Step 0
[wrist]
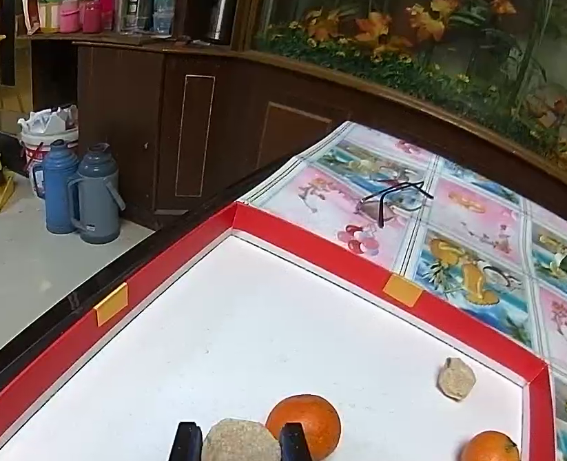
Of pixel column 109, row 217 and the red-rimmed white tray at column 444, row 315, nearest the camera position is the red-rimmed white tray at column 444, row 315.
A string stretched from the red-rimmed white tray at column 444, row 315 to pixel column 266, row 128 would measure 1.23 meters.
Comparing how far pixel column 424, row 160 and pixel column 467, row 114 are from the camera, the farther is pixel column 467, row 114.
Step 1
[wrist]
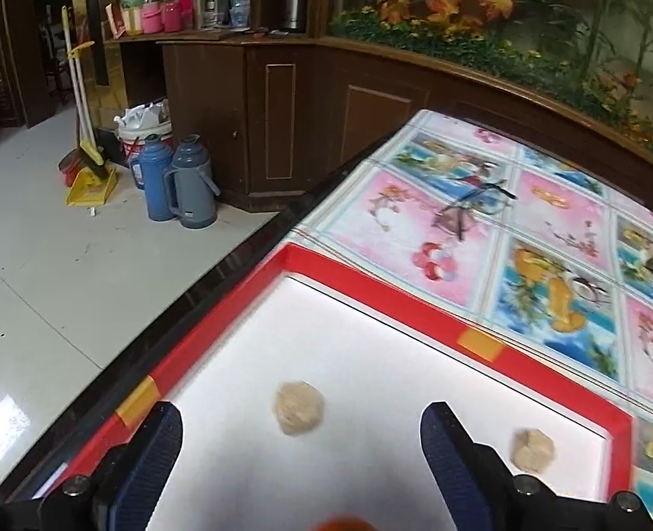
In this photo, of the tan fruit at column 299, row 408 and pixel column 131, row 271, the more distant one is pixel column 131, row 271.
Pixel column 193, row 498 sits 0.14 meters from the camera.
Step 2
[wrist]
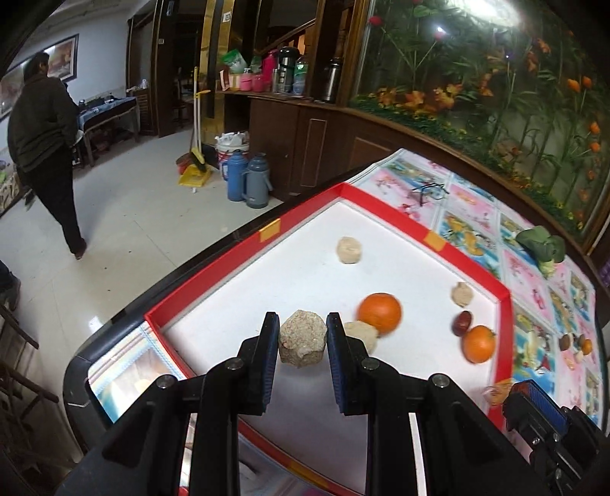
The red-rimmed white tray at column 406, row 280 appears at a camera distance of 0.21 meters.
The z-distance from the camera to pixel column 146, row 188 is 1.62 meters.
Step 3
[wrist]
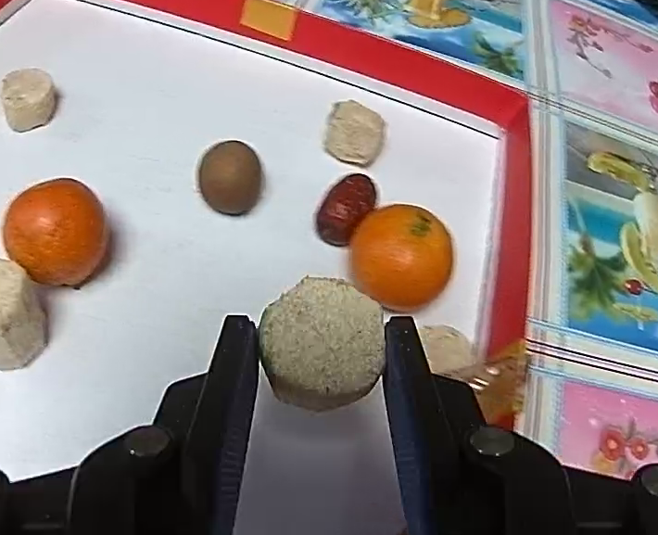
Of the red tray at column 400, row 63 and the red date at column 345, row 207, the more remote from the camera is the red tray.
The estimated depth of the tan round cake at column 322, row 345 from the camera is 0.12 meters.
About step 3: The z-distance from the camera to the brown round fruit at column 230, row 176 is 0.18 meters.
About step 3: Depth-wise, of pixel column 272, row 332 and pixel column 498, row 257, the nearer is pixel column 272, row 332.
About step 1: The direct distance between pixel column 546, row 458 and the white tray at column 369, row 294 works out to 0.14 meters.
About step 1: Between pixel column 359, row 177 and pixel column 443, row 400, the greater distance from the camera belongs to pixel column 359, row 177.
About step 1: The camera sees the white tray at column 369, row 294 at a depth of 0.23 meters.
